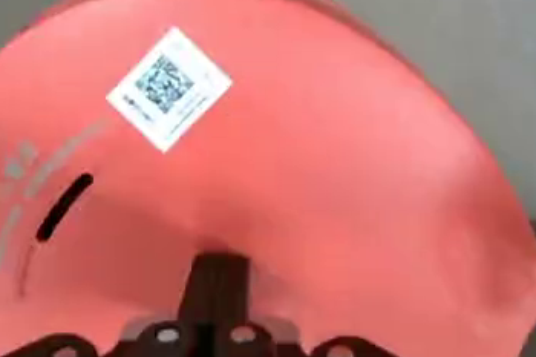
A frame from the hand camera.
Q1. The small white square code label — how wide is it in reality?
A1. 2.5 cm

Q2. If I'm looking through this camera, how far away is the small white square code label?
[1] 14.5 cm
[2] 8.5 cm
A2. [1]

